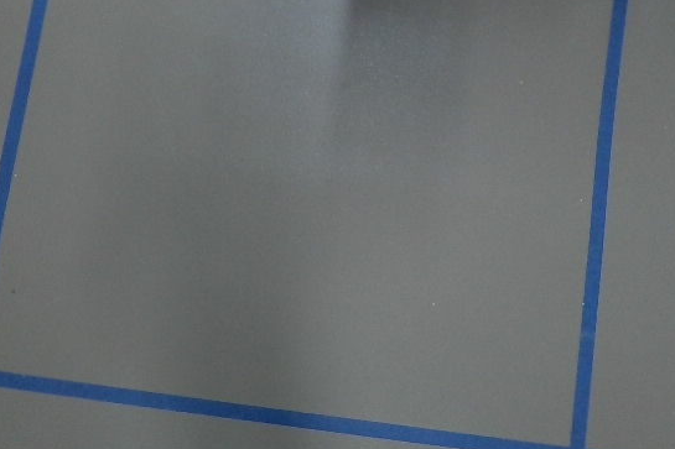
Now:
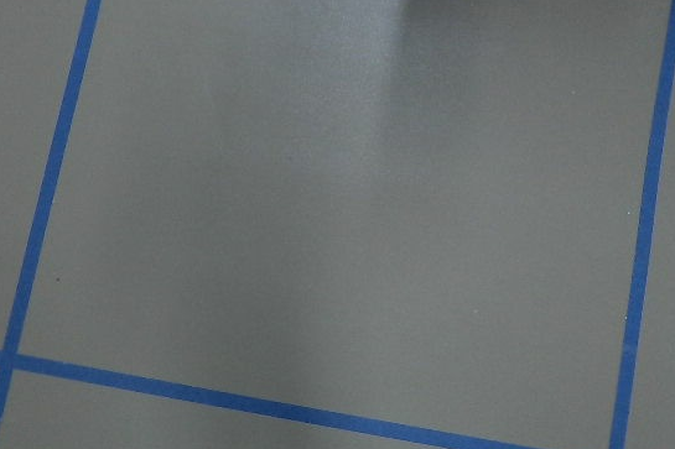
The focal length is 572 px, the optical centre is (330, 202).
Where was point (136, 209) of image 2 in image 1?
[90, 218]
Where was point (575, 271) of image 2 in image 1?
[530, 260]
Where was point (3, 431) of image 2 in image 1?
out of view
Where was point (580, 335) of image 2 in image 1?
[537, 323]
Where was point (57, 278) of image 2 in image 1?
[12, 291]
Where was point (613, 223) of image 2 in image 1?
[566, 210]
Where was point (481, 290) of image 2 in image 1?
[437, 282]
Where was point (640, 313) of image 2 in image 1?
[597, 299]
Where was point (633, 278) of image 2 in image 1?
[588, 264]
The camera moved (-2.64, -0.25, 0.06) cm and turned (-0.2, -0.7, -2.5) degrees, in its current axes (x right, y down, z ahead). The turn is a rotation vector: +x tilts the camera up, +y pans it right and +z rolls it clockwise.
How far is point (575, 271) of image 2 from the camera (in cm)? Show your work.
Same point in image 1: (530, 260)
Lens distortion: small
Corrected for the turn = (530, 260) rotated by (0.2, 0.7, 2.5) degrees = (535, 267)
Parallax in x = 535 − 575 = -40 px
Pixels from centre = 535 − 330 = 205 px
Depth = (focal length × move right − pixels from centre × move ahead) / parallax = (572 × (-2.64) − 205 × 0.06) / (-40) = (-1510.08 − 12.3) / (-40) = -1522.38 / (-40) = 38.1 cm
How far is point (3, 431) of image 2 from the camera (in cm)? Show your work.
Same point in image 1: out of view, so can't triangulate
Depth by eye ≈ 37.0 cm
